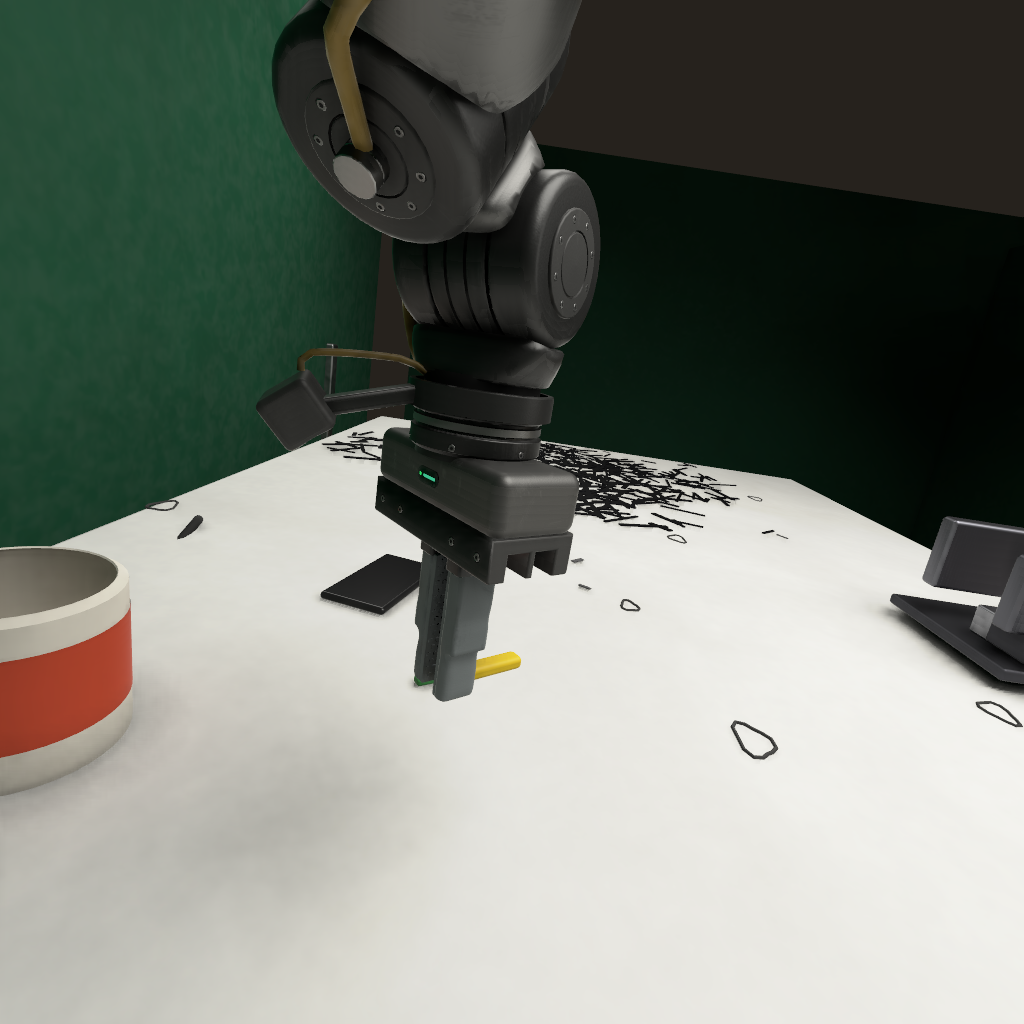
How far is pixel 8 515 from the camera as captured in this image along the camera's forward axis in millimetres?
1022

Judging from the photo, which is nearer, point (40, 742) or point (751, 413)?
point (40, 742)

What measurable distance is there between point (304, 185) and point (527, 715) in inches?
81.78

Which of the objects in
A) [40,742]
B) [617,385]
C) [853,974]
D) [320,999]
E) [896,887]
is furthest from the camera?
[617,385]

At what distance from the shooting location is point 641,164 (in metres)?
4.024

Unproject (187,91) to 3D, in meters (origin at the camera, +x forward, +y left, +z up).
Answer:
(1.315, 0.726, 0.940)

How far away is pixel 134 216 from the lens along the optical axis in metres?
1.212

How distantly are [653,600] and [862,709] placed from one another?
0.263m

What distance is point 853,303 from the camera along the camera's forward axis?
13.745ft

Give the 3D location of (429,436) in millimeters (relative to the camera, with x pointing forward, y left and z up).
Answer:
(263, 37, 34)

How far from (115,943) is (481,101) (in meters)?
0.376

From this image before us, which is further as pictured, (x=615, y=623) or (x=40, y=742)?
(x=615, y=623)

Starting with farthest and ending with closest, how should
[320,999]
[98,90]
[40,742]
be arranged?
1. [98,90]
2. [40,742]
3. [320,999]

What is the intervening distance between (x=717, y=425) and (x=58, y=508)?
4169mm

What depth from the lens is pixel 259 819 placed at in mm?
349

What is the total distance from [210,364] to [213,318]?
120 mm

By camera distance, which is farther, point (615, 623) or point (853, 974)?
point (615, 623)

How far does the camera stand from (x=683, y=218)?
409.9 cm

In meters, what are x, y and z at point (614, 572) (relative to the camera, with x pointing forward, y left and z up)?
(0.855, -0.149, -0.088)

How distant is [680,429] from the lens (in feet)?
14.688

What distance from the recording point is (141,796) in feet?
1.156

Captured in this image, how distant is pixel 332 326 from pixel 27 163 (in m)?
1.499

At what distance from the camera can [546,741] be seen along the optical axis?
45.9 cm
